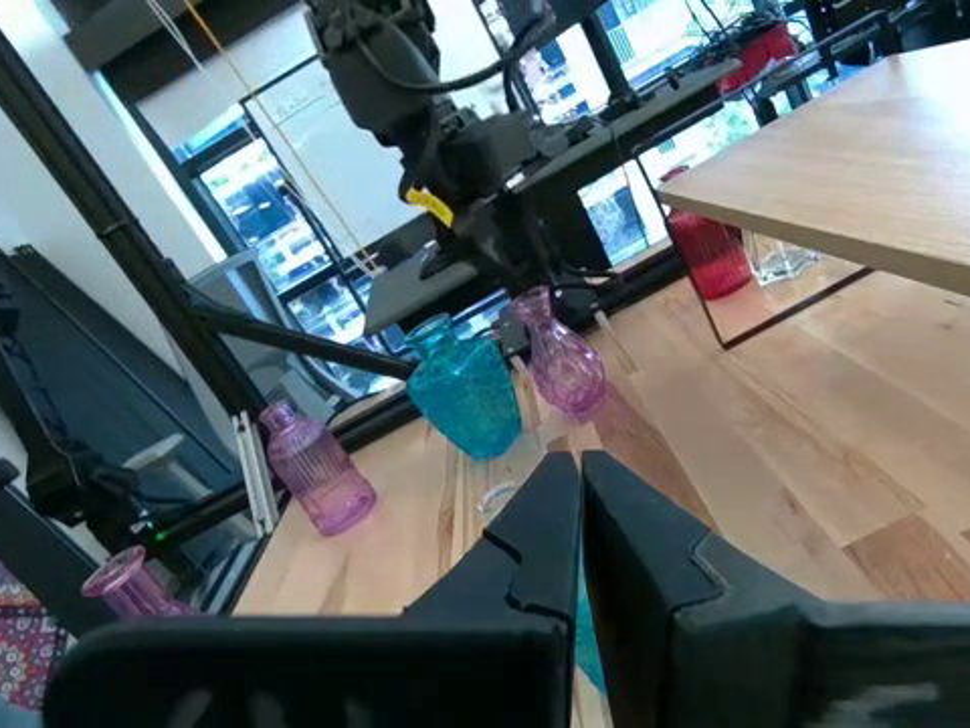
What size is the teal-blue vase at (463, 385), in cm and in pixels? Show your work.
Actual size ≈ 13.3 cm
Edge pixels: (414, 329), (513, 441)
Size in the image = √((513 - 414)² + (441 - 329)²) = 149 px
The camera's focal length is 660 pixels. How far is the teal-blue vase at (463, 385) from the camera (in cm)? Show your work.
Depth = focal length × actual size / size in the image = 660 × 13.3 / 149 = 58.9 cm
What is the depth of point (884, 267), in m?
0.226
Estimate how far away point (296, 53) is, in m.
3.100
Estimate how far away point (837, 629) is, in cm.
3.5
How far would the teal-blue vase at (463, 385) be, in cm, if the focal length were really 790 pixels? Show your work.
Depth = focal length × actual size / size in the image = 790 × 13.3 / 149 = 70.5 cm
